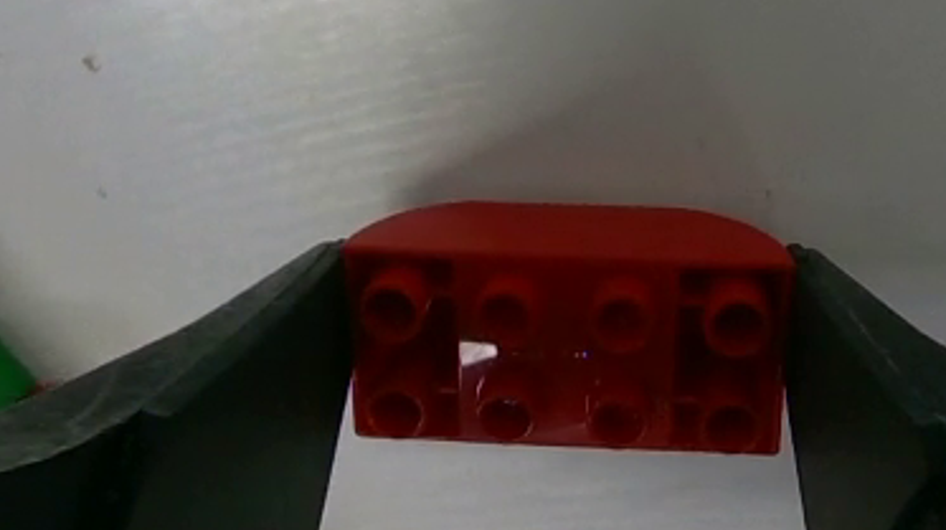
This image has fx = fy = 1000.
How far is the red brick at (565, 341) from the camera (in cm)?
14.7
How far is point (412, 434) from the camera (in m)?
0.141
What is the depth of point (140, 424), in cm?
8.2
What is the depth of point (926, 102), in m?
0.146
